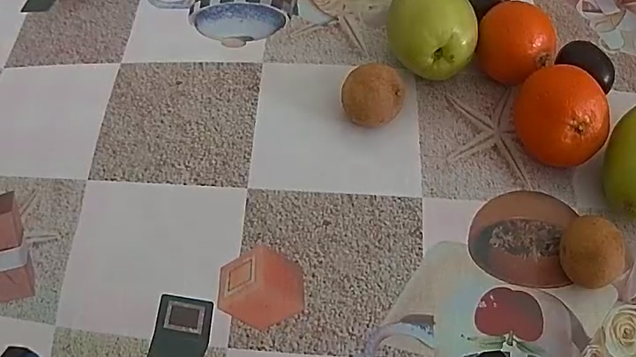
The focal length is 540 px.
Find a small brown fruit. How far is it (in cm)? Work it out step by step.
Pixel: (374, 92)
Endpoints: (340, 95), (404, 95)
Apparent size = 404 - 340 = 64 px
Actual size ~ 2.5 cm
Depth = focal length * actual size / apparent size = 540 * 2.5 / 64 = 21.1 cm
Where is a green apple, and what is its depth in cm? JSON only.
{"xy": [433, 28], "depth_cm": 19.2}
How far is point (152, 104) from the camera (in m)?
0.23
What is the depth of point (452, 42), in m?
0.19
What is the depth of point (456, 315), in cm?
17.7
